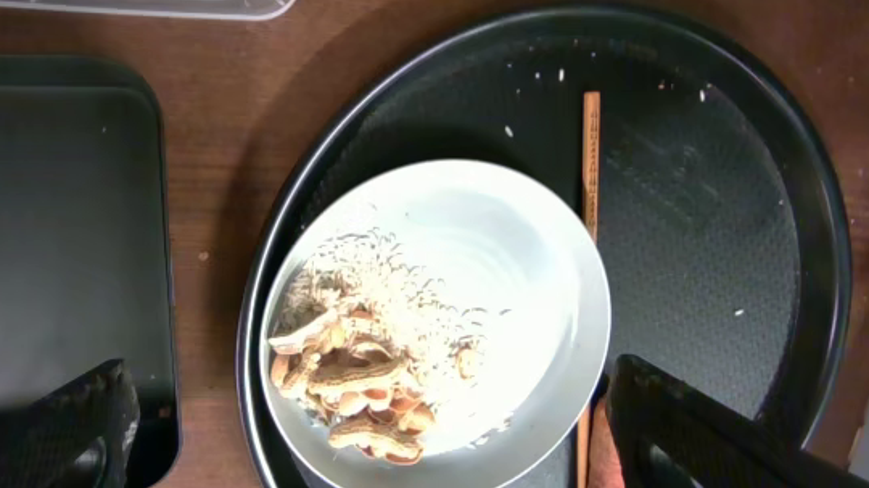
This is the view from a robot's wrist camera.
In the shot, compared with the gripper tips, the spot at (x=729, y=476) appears lower.
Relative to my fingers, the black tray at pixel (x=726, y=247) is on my right.
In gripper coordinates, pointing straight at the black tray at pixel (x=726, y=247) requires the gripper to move down.
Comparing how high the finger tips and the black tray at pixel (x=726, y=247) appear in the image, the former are lower.
